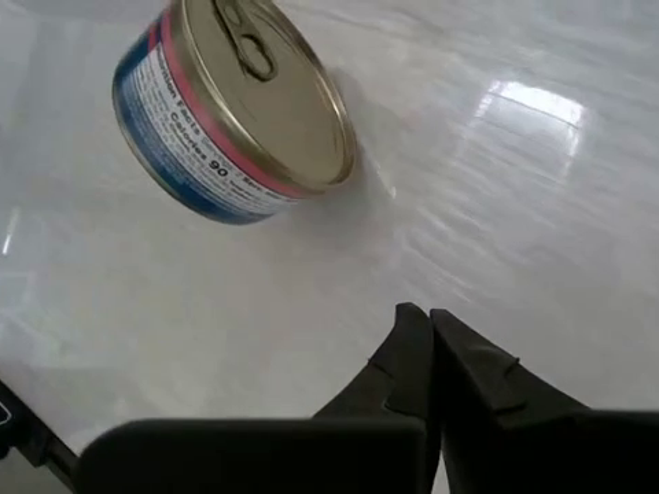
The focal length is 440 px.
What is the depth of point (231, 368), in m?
0.227
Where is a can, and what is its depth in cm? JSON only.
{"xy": [235, 124], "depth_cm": 13.9}
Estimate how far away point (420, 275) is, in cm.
19.1
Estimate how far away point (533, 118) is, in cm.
17.6
